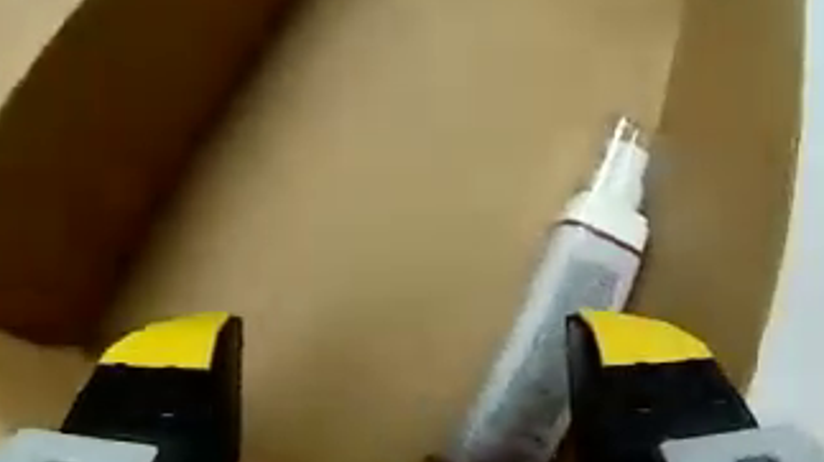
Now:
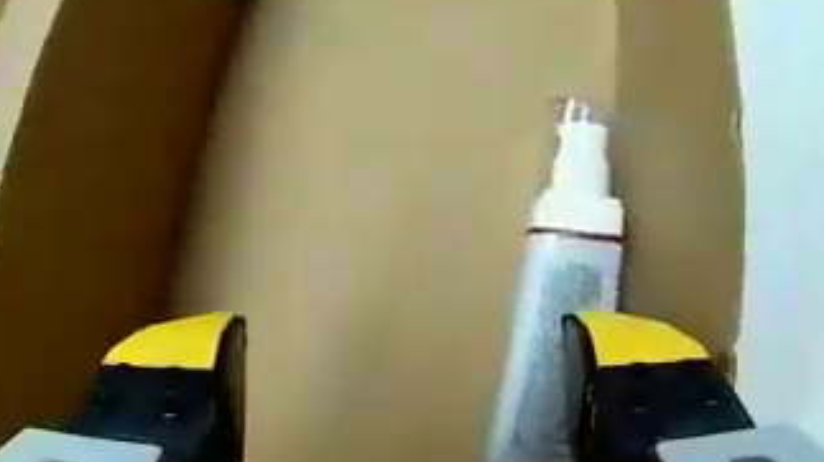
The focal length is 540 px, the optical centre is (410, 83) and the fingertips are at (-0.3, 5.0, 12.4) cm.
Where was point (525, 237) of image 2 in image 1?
[554, 228]
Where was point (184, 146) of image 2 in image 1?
[242, 58]
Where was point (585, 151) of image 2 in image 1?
[626, 168]
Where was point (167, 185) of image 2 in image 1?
[214, 87]
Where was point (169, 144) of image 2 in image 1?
[232, 49]
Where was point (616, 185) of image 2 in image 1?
[646, 204]
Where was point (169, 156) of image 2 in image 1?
[227, 61]
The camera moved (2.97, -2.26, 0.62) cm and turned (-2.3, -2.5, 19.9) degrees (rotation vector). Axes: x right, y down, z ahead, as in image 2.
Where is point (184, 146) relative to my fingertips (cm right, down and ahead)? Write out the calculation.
In image 1: (242, 58)
Lens distortion: too large to triangulate
Depth by eye: about 17.6 cm
Right of the camera: about -7.9 cm
Down from the camera: about 2.2 cm
Offset = (right, down, depth) - fingertips = (-7.9, 2.2, 17.6) - (-0.3, 5.0, 12.4) = (-7.6, -2.8, 5.2) cm
If I closed now, would that point be between the fingertips? no
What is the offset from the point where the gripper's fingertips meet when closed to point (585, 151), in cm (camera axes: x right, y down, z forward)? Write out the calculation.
In image 1: (626, 168)
Lens distortion: too large to triangulate
Depth by eye: about 15.2 cm
Right of the camera: about 5.2 cm
Down from the camera: about 2.0 cm
Offset = (right, down, depth) - fingertips = (5.2, 2.0, 15.2) - (-0.3, 5.0, 12.4) = (5.5, -3.0, 2.8) cm
If I closed now, would that point be between the fingertips? no
